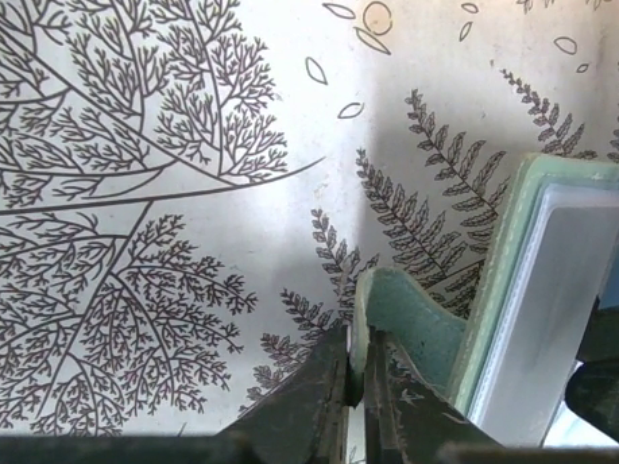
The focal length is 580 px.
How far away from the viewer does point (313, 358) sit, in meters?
It's 0.116 m away.
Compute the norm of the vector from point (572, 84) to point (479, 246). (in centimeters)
Just about 5.3 cm.
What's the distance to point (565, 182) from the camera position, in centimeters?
The camera is 11.7 cm from point (565, 182).
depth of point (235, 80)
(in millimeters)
It's 127 mm away.
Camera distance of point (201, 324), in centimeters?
13.6 cm or so.
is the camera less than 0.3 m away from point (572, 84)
yes
